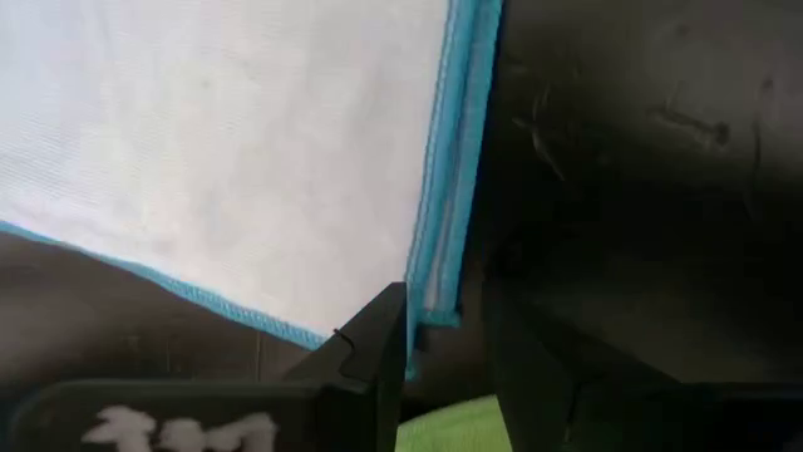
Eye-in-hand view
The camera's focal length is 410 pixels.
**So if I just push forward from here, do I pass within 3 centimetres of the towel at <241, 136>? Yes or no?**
No.

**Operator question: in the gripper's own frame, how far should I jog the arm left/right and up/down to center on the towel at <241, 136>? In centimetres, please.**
left by 5.9, up by 3.9

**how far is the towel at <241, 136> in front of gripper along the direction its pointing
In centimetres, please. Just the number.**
2.7

